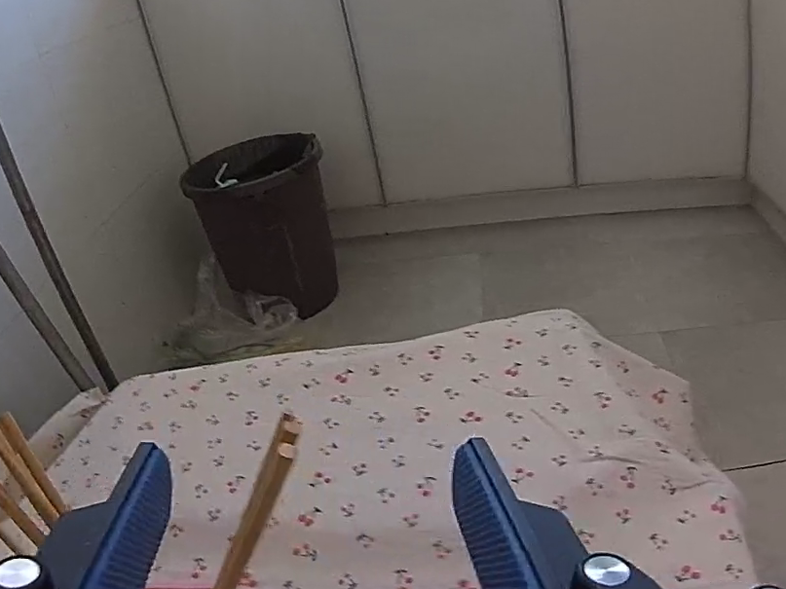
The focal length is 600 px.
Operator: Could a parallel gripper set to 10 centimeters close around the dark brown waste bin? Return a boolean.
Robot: false
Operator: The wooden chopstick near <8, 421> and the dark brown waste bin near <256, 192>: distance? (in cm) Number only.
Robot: 71.3
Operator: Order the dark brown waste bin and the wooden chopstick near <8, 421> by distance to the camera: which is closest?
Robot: wooden chopstick
